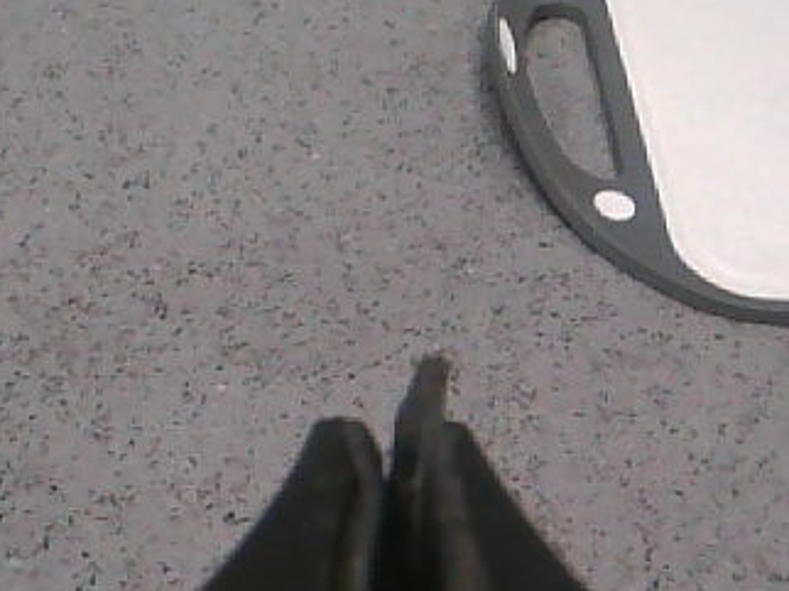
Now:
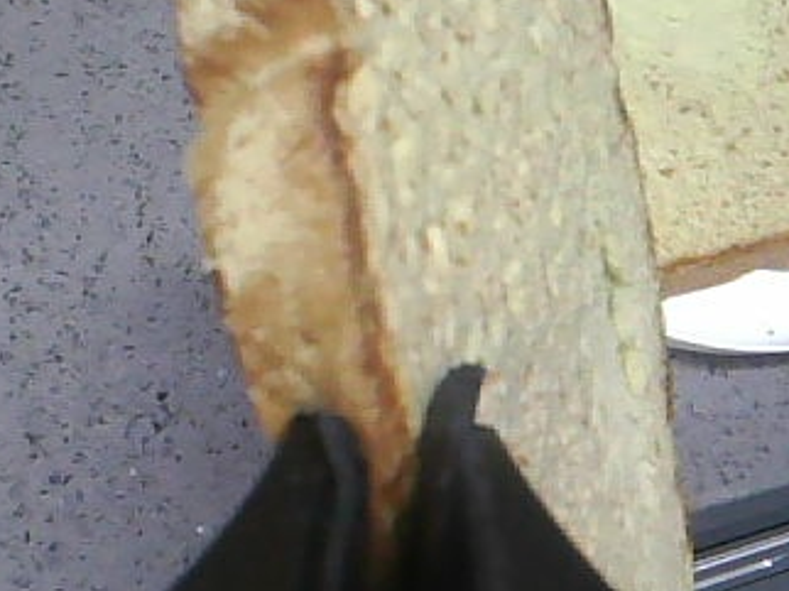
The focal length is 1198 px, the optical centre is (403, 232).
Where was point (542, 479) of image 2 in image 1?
out of view
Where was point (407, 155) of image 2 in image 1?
out of view
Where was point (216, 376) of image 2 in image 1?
out of view
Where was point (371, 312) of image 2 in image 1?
out of view
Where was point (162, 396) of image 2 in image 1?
out of view
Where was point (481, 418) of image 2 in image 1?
out of view
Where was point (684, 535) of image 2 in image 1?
out of view
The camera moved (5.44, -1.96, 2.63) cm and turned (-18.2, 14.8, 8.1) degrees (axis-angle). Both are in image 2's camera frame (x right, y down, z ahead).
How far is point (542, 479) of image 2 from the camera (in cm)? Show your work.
In image 1: out of view, so can't triangulate
Estimated depth: about 13.9 cm
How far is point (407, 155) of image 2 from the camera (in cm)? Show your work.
In image 1: out of view, so can't triangulate
Estimated depth: about 12.2 cm
